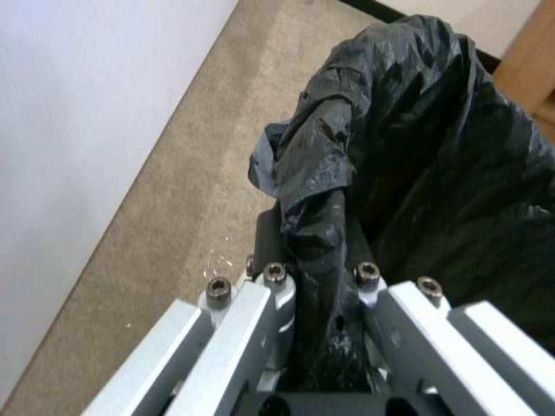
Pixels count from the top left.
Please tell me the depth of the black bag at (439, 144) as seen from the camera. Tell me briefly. About 18 cm from the camera.
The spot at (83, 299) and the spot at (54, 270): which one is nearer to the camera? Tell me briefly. The spot at (54, 270).
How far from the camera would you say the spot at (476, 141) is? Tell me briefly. Roughly 18 cm from the viewpoint.
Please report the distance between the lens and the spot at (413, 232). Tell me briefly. 20 cm from the camera.
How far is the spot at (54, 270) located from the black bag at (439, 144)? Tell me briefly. Close to 46 cm.
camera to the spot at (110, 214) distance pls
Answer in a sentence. The depth is 48 cm.
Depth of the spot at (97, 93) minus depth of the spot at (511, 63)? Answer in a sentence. Depth difference is -81 cm.
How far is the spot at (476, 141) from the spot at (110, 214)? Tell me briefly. Straight line: 51 cm.
